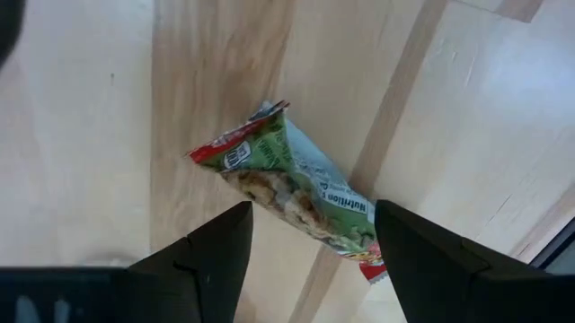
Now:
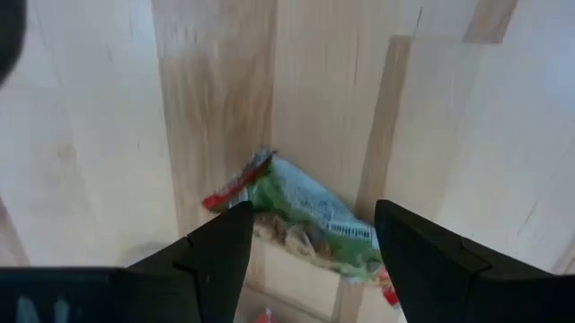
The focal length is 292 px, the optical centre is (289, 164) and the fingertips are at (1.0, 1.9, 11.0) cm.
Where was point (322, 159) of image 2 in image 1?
[328, 121]
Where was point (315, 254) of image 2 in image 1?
[315, 224]
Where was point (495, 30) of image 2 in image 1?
[525, 9]
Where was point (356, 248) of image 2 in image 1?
[351, 221]
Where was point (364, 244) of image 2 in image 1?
[359, 217]
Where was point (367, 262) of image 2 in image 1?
[361, 236]
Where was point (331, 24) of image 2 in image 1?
out of view
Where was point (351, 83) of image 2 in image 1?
[376, 40]
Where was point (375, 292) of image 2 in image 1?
[352, 264]
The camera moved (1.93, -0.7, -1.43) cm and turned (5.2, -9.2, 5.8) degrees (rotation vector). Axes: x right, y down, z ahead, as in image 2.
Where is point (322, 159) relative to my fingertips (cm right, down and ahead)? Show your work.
Same point in image 1: (328, 121)
Lens distortion: small
With the camera's turn undone = (328, 121) rotated by (-5.2, 9.2, -5.8) degrees = (373, 141)
Disparity in x = 373 − 322 = 51 px
Pixels from centre = 373 − 289 = 84 px
Depth = (focal length × move right − pixels from centre × move ahead) ÷ disparity = (292 × 1.93 − 84 × (-1.43)) ÷ 51 = (563.56 − (-120.12)) ÷ 51 = 683.68 ÷ 51 = 13.4 cm
Right of the camera = (x − centre x) × depth ÷ focal length = (322 − 289) × 13.4 ÷ 292 = 1.5 cm
Down from the camera = (y − centre y) × depth ÷ focal length = (159 − 164) × 13.4 ÷ 292 = -0.2 cm
From the fingertips = (right, down, depth) − fingertips = (1.5, -0.2, 13.4) − (1.0, 1.9, 11.0) = (0.5, -2.1, 2.4) cm
Between the fingers? no
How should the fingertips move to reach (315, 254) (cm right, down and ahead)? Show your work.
Same point in image 1: (315, 224)
Lens distortion: small
With the camera's turn undone = (315, 224) rotated by (-5.2, 9.2, -5.8) degrees = (372, 249)
Disparity in x = 372 − 315 = 57 px
Pixels from centre = 372 − 289 = 83 px
Depth = (focal length × move right − pixels from centre × move ahead) ÷ disparity = (292 × 1.93 − 83 × (-1.43)) ÷ 57 = (563.56 − (-118.69)) ÷ 57 = 682.25 ÷ 57 = 12.0 cm
Right of the camera = (x − centre x) × depth ÷ focal length = (315 − 289) × 12.0 ÷ 292 = 1.1 cm
Down from the camera = (y − centre y) × depth ÷ focal length = (254 − 164) × 12.0 ÷ 292 = 3.7 cm
From the fingertips = (right, down, depth) − fingertips = (1.1, 3.7, 12.0) − (1.0, 1.9, 11.0) = (0.1, 1.8, 1.0) cm
Between the fingers? no
